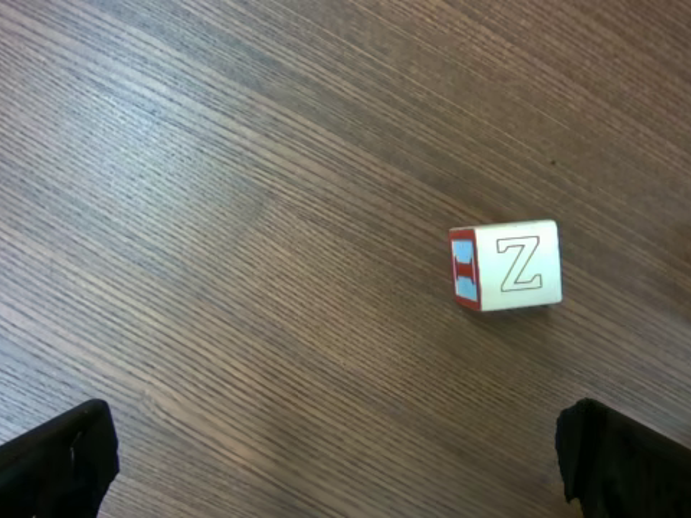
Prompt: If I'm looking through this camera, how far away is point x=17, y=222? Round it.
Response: Approximately 18 centimetres.

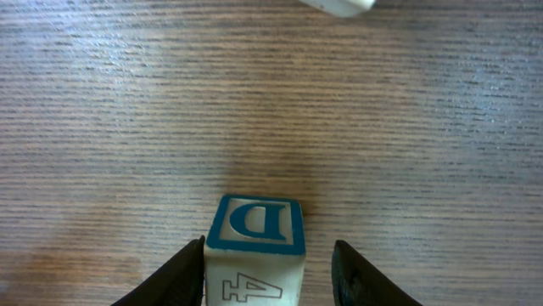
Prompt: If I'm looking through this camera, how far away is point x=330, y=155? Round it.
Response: Approximately 10 centimetres.

